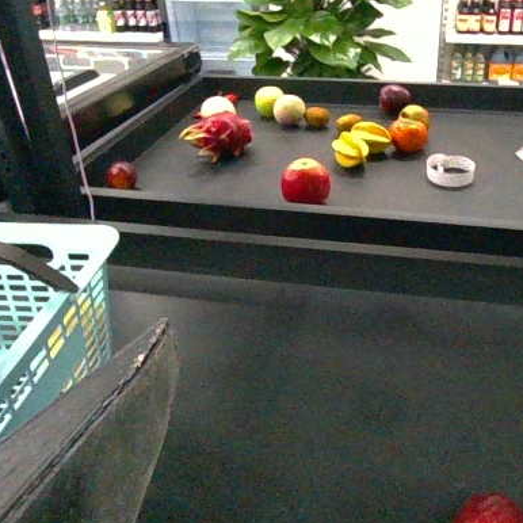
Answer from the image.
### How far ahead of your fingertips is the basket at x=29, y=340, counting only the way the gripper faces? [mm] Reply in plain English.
The gripper's remaining advance to be level with the basket at x=29, y=340 is 242 millimeters.

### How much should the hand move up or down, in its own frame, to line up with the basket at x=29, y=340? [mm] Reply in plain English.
The up/down move of the end effector in its own frame that lines it up with the basket at x=29, y=340 is 235 millimeters down.

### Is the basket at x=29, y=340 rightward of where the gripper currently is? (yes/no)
no

